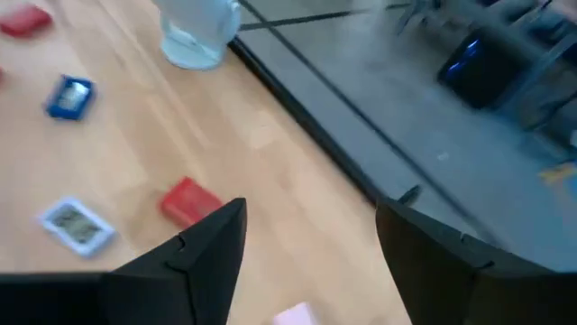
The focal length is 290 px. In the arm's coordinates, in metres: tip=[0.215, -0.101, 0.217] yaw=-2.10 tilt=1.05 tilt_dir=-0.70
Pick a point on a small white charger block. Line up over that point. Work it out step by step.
Small white charger block: pixel (83, 231)
Spot straight below the gripper: (228, 321)
Offset right in the picture ~ -0.154 m
Offset up in the picture ~ 0.070 m
Picture right, in the arm's axes = (cos(yaw), sin(yaw)) = (cos(-2.10), sin(-2.10)) = (-0.505, -0.863)
Picture up, in the arm's axes = (-sin(yaw), cos(yaw)) = (0.863, -0.505)
Move = offset right * picture right + offset up * picture up = -0.154 * (-0.505, -0.863) + 0.070 * (0.863, -0.505) = (0.138, 0.098) m
New position = tip + move = (0.215, -0.101) + (0.138, 0.098) = (0.353, -0.003) m
Length of the move = sqrt(0.138**2 + 0.098**2) = 0.169 m
Lined up before moving (within 0.02 m)? 0.169 >= 0.02, so no
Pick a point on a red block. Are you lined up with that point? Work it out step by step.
Red block: pixel (189, 202)
Spot straight below the gripper: (228, 321)
Offset right in the picture ~ -0.060 m
Offset up in the picture ~ 0.110 m
Picture right, in the arm's axes = (cos(yaw), sin(yaw)) = (cos(-2.10), sin(-2.10)) = (-0.505, -0.863)
Picture up, in the arm's axes = (-sin(yaw), cos(yaw)) = (0.863, -0.505)
Move = offset right * picture right + offset up * picture up = -0.060 * (-0.505, -0.863) + 0.110 * (0.863, -0.505) = (0.125, -0.004) m
New position = tip + move = (0.215, -0.101) + (0.125, -0.004) = (0.340, -0.105) m
Length of the move = sqrt(0.125**2 + (-0.004)**2) = 0.125 m
Lined up (within 0.02 m)? 0.125 >= 0.02, so no
